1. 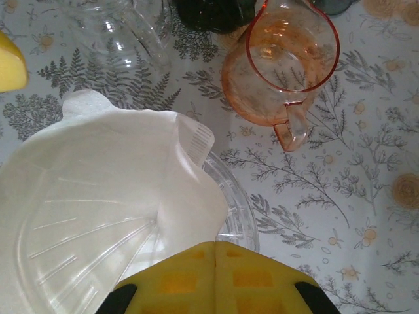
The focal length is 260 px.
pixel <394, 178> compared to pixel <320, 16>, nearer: pixel <320, 16>
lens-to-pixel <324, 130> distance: 28.3 centimetres
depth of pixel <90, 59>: 28.2 centimetres
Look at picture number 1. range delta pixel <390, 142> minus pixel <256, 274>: 21.2 centimetres
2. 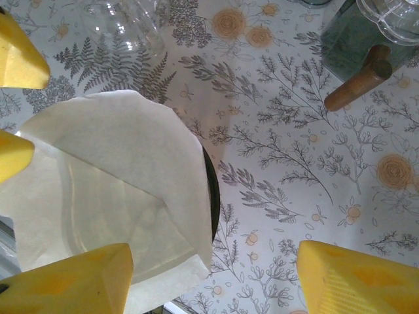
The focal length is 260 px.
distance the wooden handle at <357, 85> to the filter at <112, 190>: 21.9 centimetres
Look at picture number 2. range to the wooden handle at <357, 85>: 22.6 centimetres
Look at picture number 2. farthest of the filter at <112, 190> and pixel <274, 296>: pixel <274, 296>
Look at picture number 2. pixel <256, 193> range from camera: 29.1 centimetres
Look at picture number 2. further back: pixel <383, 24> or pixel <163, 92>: pixel <163, 92>
